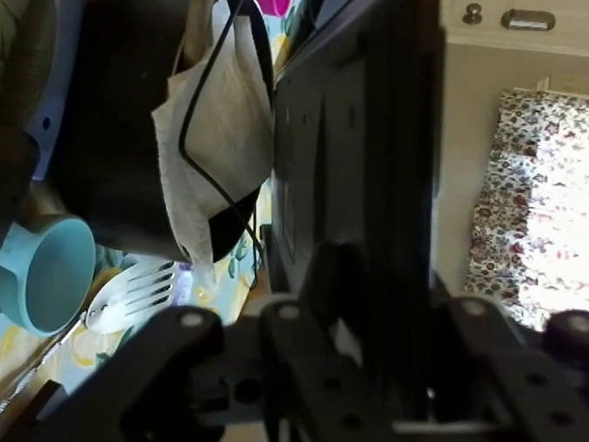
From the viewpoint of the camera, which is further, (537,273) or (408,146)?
(537,273)

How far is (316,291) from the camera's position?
142 millimetres

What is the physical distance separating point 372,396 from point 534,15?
260.3 cm

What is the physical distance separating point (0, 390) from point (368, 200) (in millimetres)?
326

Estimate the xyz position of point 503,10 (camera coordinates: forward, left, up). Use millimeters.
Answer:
(2454, -781, 795)

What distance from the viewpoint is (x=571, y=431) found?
0.291 feet

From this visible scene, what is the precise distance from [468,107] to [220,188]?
1930 millimetres

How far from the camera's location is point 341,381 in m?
0.098

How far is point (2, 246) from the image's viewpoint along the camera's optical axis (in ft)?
1.006

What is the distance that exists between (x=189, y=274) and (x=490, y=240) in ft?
4.594

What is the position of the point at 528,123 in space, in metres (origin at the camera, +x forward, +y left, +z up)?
(2.062, -0.728, 0.306)

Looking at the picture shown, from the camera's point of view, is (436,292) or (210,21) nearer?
(436,292)

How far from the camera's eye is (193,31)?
32.0cm

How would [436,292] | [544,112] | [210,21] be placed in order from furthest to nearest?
[544,112], [210,21], [436,292]

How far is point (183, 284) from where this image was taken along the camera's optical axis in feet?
1.908

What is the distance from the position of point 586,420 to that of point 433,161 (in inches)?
1.90

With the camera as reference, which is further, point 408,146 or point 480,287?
point 480,287

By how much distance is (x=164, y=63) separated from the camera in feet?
1.129

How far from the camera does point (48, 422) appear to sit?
9.4 centimetres

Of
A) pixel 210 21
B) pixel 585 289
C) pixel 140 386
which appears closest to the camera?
pixel 140 386

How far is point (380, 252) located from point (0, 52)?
269 mm

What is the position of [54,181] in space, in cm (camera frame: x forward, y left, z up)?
(36.6, 14.0, 2.3)

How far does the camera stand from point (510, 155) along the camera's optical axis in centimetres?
199.9
